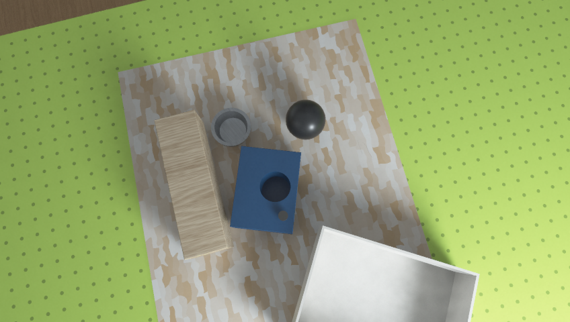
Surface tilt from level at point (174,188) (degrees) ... 0
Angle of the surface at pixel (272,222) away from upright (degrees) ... 90
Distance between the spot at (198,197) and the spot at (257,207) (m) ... 0.077
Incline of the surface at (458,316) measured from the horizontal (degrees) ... 90
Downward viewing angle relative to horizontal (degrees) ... 78
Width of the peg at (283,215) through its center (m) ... 0.013
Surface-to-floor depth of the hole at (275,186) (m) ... 0.040
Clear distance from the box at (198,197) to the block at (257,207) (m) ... 0.007
